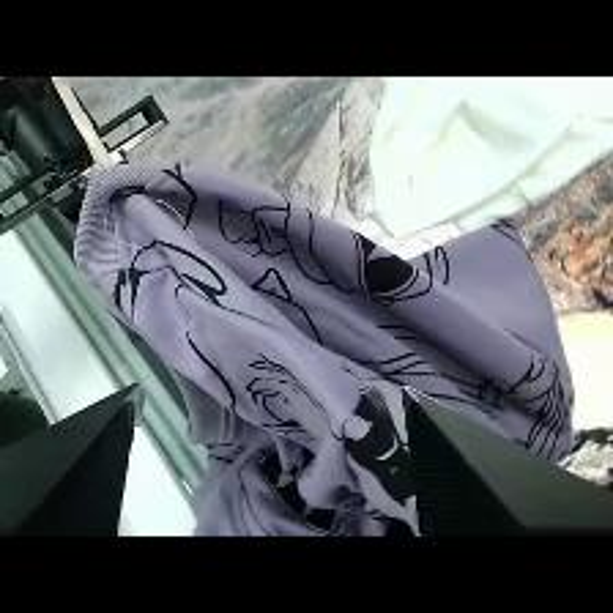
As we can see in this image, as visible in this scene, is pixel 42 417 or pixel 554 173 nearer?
pixel 554 173

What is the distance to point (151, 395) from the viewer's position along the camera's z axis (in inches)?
26.17

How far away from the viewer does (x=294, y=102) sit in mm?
698

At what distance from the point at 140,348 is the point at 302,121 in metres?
0.305

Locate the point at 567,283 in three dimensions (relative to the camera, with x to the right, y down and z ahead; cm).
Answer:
(24.1, -4.5, 50.0)

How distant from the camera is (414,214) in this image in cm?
57.3

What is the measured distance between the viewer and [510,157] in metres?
0.510

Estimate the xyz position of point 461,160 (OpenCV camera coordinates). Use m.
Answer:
(0.171, -0.157, 0.549)

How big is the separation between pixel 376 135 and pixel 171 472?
391 mm

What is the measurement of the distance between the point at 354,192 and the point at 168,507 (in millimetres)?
357

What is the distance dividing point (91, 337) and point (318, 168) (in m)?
0.327

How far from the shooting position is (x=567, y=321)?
490 millimetres

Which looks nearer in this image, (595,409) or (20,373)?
(595,409)

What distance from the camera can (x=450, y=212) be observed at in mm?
553

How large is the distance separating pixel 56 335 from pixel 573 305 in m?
0.575

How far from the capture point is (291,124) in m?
0.689

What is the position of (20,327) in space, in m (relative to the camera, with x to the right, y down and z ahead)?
(-0.319, -0.016, 0.817)

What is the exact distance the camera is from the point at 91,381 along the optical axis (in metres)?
0.717

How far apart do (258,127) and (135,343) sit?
0.925 ft

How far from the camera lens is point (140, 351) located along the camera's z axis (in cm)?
69.4
